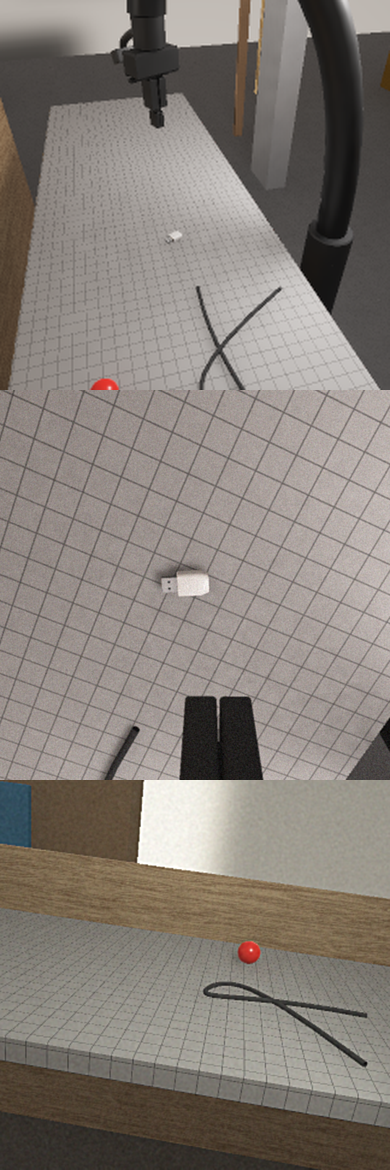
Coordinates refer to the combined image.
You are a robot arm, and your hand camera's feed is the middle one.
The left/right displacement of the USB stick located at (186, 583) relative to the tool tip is 1.7 cm left.
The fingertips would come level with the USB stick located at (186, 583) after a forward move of 22.3 cm.
